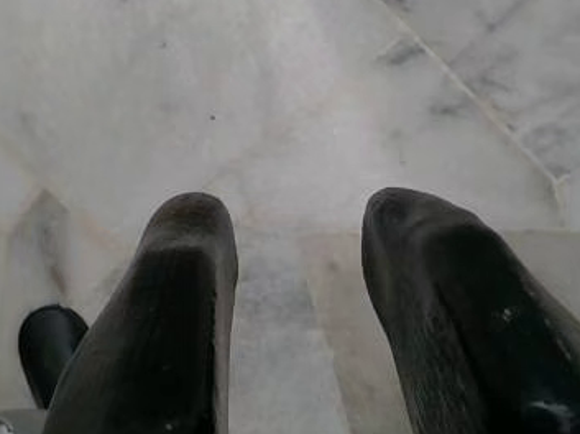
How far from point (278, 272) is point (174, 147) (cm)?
16.3
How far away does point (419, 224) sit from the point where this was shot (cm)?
8.3
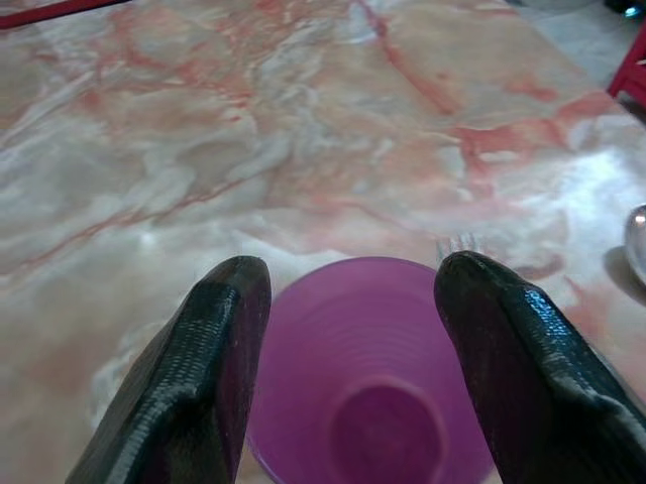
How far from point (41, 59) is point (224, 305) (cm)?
68.3
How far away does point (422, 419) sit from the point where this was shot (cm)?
18.0
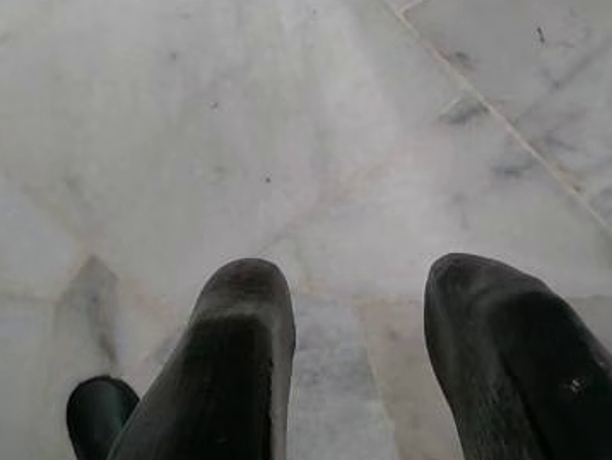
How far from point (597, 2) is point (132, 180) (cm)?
52.3
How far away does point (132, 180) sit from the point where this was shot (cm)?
66.6
